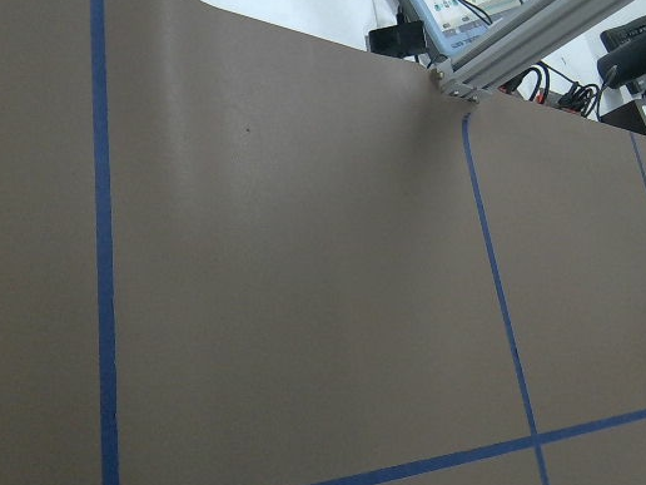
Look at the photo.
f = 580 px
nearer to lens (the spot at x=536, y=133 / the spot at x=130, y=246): spot at x=130, y=246
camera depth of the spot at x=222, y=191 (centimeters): 45
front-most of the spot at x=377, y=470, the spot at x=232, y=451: spot at x=232, y=451
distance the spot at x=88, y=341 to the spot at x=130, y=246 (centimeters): 7
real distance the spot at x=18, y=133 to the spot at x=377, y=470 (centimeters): 35
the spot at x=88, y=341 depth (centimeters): 36
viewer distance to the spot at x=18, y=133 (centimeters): 37
